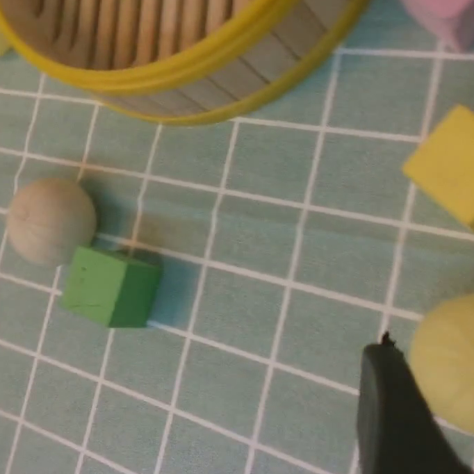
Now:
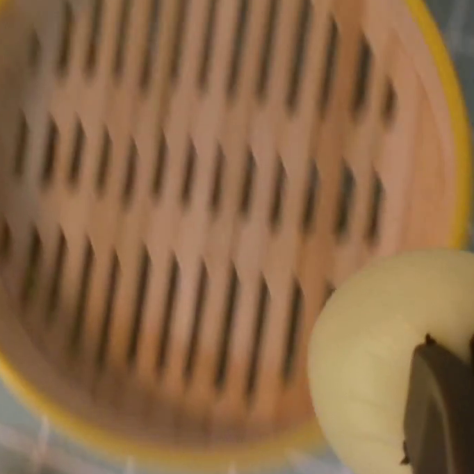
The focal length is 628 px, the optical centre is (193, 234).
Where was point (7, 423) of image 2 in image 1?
[57, 157]
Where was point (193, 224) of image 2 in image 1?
out of view
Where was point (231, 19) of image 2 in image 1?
out of view
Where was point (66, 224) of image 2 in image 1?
out of view
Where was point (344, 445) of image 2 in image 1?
out of view
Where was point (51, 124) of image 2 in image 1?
out of view
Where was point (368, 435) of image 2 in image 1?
out of view
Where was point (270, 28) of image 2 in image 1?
out of view
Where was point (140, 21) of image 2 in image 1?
out of view
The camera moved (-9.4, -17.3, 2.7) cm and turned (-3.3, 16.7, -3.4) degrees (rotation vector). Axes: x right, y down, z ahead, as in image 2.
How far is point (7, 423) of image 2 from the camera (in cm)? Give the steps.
In image 1: (57, 157)
Lens distortion: small
Without the rotation = (57, 157) rotated by (3.3, -16.7, 3.4) degrees = (-150, 94)
Shift in y = 94 - 423 = -329 px
Pixels from centre = 94 - 234 = -140 px
Depth = (focal length * move down - pixels from centre * move ahead) / shift = (628 * (-17.3) - (-140) * 2.7) / (-329) = (-10864.4 - (-378)) / (-329) = -10486.4 / (-329) = 31.9 cm
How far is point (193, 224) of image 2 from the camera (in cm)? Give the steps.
In image 1: out of view, so can't triangulate
Depth: about 28.0 cm
